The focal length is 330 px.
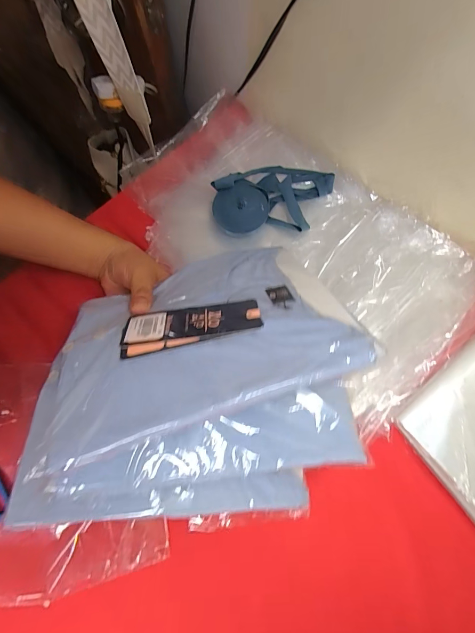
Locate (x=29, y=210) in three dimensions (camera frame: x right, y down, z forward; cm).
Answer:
(-23.9, -12.9, 39.1)

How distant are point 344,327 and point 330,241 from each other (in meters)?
0.18

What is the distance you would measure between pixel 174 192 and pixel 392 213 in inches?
12.64

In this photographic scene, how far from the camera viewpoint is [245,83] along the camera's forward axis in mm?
467

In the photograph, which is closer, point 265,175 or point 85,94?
point 265,175

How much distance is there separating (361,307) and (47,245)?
1.263 feet

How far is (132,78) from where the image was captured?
1.338 ft

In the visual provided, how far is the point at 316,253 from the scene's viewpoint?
1.450ft

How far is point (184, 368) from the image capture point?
27.8 centimetres

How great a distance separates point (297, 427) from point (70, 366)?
0.20m

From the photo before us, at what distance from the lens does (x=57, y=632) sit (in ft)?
1.55

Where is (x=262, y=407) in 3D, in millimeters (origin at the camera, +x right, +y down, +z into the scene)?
(24, 74, 311)

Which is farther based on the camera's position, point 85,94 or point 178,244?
point 85,94

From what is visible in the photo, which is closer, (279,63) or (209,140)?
(279,63)

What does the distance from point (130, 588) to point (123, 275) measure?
1.308 ft

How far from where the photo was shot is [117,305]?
0.38 metres

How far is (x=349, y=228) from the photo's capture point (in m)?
0.43

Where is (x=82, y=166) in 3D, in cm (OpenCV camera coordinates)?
(-67.3, -67.7, 142.3)

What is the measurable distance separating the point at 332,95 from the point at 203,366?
1.487ft

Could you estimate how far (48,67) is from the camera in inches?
26.72

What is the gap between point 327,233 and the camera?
0.44 m

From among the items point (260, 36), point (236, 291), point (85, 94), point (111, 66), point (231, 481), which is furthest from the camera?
point (85, 94)

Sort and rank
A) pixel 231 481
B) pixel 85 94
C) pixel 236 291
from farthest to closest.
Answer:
pixel 85 94, pixel 236 291, pixel 231 481
